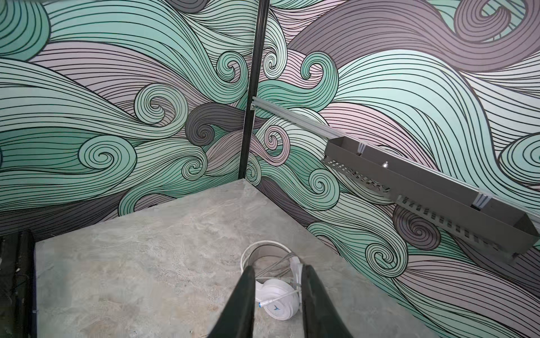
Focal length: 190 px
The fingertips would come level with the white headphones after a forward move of 8.0 inches.
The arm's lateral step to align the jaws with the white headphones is 0.2 inches to the right.
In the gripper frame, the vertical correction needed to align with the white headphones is 14.4 inches down.
